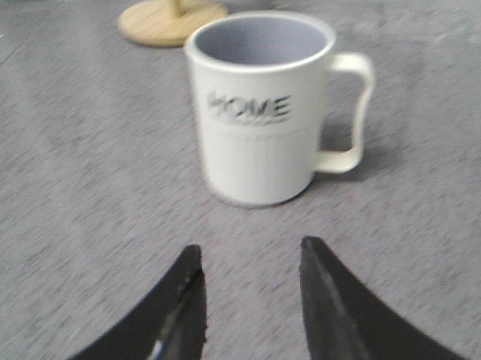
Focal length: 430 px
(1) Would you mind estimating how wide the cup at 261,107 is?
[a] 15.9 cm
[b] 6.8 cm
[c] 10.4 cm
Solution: c
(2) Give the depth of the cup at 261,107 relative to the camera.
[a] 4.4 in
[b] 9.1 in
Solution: b
